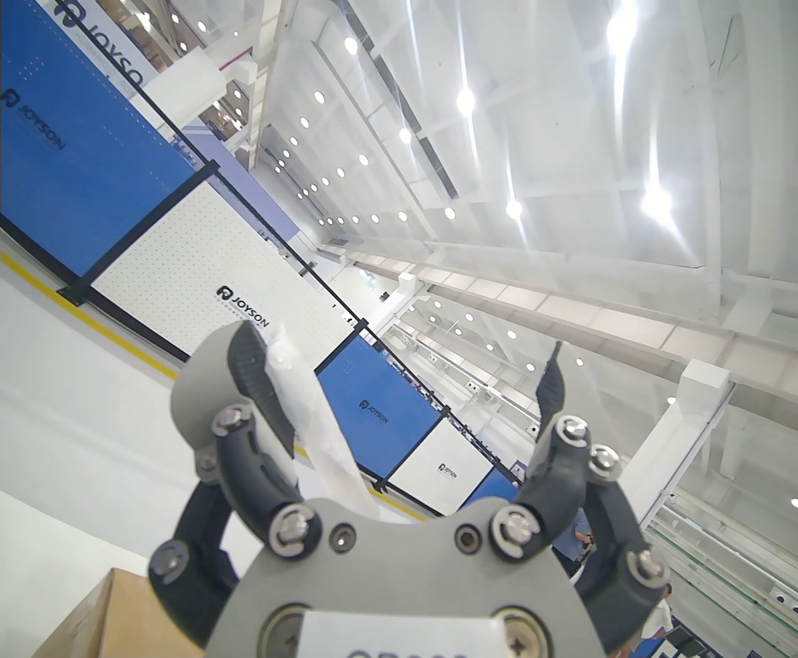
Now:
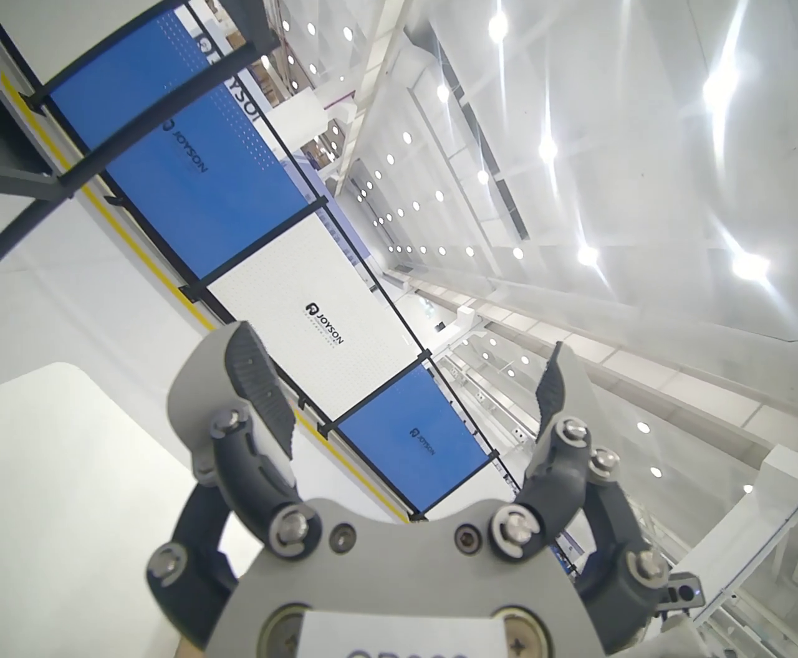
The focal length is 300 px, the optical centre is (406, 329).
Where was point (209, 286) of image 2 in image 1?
[94, 284]
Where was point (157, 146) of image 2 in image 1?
[3, 126]
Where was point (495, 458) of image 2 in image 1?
[448, 413]
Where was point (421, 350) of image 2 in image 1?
[357, 321]
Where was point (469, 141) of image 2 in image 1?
[386, 97]
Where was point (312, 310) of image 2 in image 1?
[224, 294]
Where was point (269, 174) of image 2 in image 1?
[144, 144]
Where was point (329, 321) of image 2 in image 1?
[248, 304]
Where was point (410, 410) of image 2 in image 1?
[357, 384]
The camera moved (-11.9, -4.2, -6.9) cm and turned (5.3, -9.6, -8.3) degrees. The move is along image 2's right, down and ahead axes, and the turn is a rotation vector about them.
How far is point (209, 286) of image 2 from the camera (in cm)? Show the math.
Same point in image 1: (94, 284)
Lens distortion: too large to triangulate
Estimated depth ≈ 207.7 cm
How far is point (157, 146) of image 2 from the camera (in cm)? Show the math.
Same point in image 1: (3, 126)
Lens distortion: too large to triangulate
Estimated depth ≈ 177.6 cm
